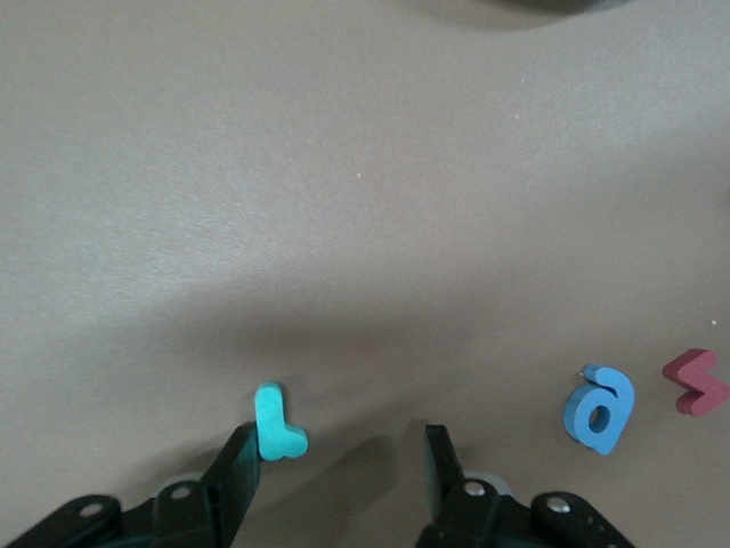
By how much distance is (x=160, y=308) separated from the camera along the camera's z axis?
5.98 inches

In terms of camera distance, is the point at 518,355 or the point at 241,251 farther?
the point at 518,355

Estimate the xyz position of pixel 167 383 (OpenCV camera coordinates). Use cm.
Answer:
(-7.0, 3.6, 15.2)

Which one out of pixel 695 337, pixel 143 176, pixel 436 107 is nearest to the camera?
pixel 143 176

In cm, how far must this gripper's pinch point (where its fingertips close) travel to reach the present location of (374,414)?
1.7

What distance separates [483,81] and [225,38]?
0.100 meters

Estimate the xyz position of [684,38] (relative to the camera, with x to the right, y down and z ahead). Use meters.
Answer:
(0.144, -0.110, 0.200)

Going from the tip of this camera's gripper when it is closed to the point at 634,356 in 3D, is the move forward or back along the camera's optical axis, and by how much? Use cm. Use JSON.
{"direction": "forward", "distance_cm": 2.8}

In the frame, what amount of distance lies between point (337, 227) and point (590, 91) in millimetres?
126

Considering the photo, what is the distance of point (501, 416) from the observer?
179 millimetres

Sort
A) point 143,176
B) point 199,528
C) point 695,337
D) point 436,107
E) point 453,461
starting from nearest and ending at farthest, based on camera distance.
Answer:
point 199,528 < point 453,461 < point 143,176 < point 436,107 < point 695,337

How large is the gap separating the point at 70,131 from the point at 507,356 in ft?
0.586

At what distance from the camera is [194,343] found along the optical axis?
154mm

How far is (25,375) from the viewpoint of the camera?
14.3 centimetres

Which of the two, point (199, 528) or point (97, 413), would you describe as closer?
point (199, 528)

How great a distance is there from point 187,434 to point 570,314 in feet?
0.515

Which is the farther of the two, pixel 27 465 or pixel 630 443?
pixel 630 443

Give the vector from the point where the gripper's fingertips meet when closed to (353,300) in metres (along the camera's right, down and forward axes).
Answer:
(0.005, -0.054, 0.002)

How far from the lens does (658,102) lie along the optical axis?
0.196 m

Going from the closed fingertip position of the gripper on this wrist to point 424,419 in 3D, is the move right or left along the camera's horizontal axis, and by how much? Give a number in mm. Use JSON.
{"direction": "right", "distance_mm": 32}

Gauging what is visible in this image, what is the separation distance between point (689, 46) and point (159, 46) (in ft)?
0.741

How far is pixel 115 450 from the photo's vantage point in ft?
0.486

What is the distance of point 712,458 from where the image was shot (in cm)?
20.1

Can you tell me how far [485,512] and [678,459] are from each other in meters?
0.147

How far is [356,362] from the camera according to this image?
6.54 inches

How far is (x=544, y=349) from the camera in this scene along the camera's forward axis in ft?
0.601

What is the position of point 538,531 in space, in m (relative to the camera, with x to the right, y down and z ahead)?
(0.040, 0.059, 0.102)
